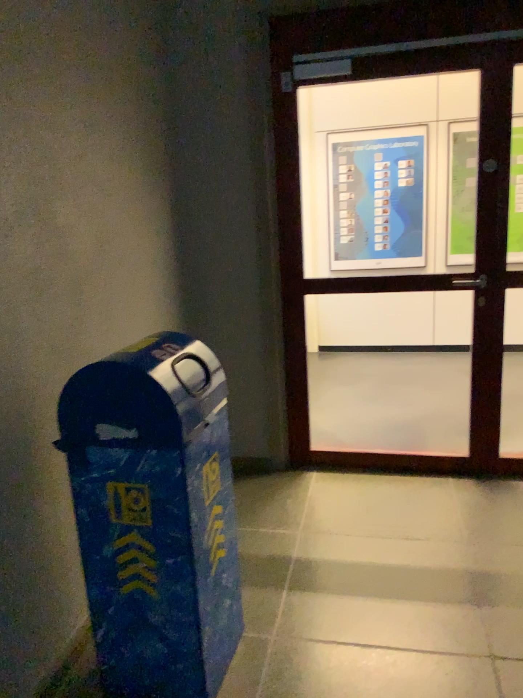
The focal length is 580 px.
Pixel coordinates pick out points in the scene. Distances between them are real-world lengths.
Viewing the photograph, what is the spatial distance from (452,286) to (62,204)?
1965 mm

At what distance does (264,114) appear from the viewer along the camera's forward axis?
2.93m

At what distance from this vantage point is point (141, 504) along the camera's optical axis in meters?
1.61

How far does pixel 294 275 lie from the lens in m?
3.12

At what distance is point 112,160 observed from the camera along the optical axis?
2348 mm

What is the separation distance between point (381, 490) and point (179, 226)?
5.80 ft

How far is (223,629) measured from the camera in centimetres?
190

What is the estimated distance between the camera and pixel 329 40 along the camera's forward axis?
2.81m

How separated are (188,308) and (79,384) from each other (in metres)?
1.70

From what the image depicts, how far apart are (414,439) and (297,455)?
2.86 ft

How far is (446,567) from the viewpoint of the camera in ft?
7.74

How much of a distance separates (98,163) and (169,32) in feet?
3.55

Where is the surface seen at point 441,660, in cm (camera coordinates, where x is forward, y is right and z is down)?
(189, 59, 104)

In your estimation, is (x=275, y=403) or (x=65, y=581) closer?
(x=65, y=581)

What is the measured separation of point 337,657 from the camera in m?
1.91

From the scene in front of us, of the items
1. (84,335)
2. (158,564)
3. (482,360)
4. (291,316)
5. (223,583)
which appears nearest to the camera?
(158,564)

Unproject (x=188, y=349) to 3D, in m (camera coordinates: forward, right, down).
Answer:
(1.74, -0.22, 0.02)

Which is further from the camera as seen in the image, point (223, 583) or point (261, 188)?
point (261, 188)

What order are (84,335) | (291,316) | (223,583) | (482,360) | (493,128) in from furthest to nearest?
(291,316)
(482,360)
(493,128)
(84,335)
(223,583)

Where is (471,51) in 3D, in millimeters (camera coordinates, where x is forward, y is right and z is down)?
(2686, 981, -1345)

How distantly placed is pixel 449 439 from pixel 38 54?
10.1 feet

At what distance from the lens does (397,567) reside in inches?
93.5

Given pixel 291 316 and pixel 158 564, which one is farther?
pixel 291 316
